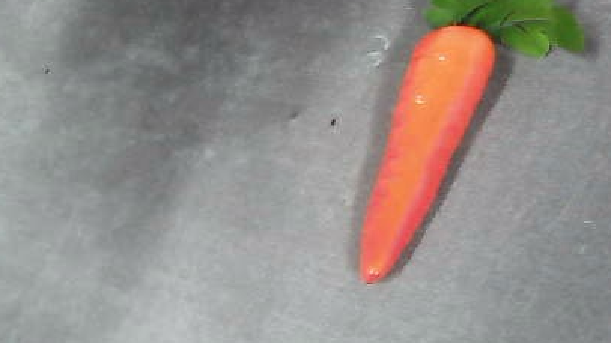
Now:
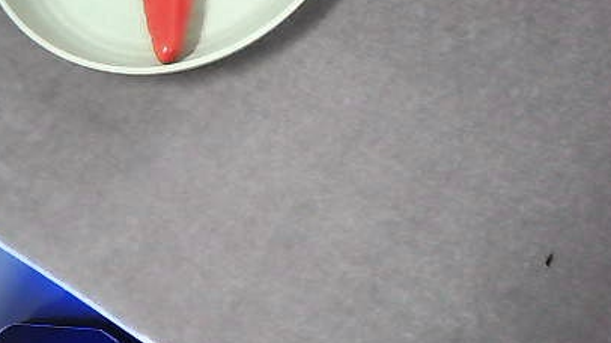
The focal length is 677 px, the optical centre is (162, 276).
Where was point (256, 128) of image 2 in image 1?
[184, 311]
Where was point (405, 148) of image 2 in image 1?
[311, 306]
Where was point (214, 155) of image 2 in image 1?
[152, 341]
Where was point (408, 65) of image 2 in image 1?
[300, 236]
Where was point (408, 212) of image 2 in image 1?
out of view
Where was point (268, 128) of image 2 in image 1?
[194, 310]
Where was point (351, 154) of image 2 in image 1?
[266, 320]
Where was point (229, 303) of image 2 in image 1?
out of view
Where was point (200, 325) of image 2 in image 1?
out of view
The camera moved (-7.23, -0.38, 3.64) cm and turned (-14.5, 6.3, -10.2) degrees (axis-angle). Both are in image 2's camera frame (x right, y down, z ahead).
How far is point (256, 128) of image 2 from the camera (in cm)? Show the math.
Match in image 1: (184, 311)
Lens distortion: small
Corrected for the turn = (184, 311) rotated by (14.5, -6.3, 10.2) degrees = (118, 135)
Shift in x = 118 - 256 = -138 px
Pixels from centre = 118 - 162 = -44 px
Depth = (focal length * move right - pixels from centre * move ahead) / shift = (677 * (-7.23) - (-44) * 3.64) / (-138) = (-4894.71 - (-160.16)) / (-138) = -4734.55 / (-138) = 34.3 cm
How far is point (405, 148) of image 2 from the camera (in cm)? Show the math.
Match in image 1: (311, 306)
Lens distortion: small
Corrected for the turn = (311, 306) rotated by (14.5, -6.3, 10.2) degrees = (244, 154)
Shift in x = 244 - 405 = -161 px
Pixels from centre = 244 - 162 = 82 px
Depth = (focal length * move right - pixels from centre * move ahead) / shift = (677 * (-7.23) - 82 * 3.64) / (-161) = (-4894.71 - 298.48) / (-161) = -5193.19 / (-161) = 32.3 cm
